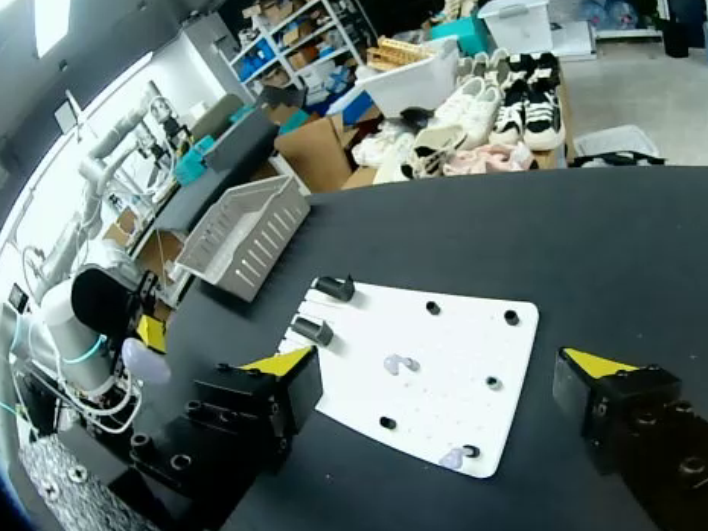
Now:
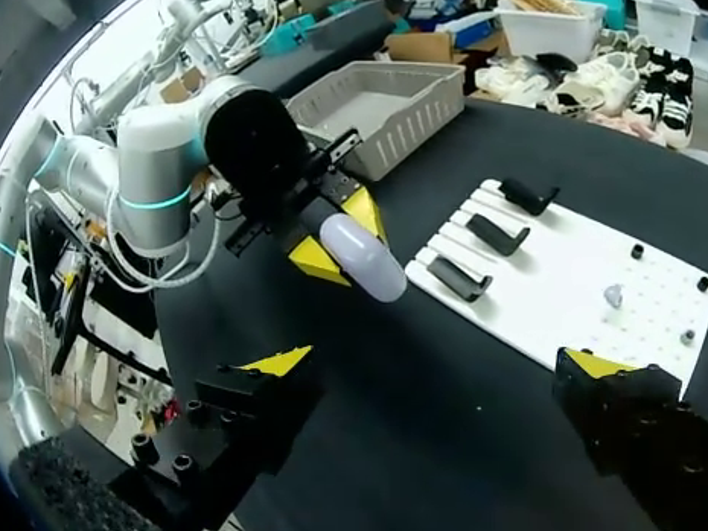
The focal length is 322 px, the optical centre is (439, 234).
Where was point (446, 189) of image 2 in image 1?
[292, 295]
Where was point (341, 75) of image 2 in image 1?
[222, 204]
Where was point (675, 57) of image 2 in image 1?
[536, 55]
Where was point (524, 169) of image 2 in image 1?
[350, 255]
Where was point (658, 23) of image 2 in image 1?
[512, 29]
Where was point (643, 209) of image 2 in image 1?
[449, 256]
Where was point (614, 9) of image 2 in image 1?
[467, 35]
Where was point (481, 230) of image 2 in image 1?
[302, 329]
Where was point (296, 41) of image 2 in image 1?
[203, 165]
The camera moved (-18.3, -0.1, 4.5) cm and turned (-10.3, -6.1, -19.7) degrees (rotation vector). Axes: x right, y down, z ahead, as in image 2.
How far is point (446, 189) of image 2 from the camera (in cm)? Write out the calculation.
Same point in image 1: (292, 295)
Lens distortion: too large to triangulate
Depth ≈ 41.5 cm
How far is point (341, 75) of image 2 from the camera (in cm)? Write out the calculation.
Same point in image 1: (222, 204)
Lens distortion: too large to triangulate
Depth ≈ 65.0 cm
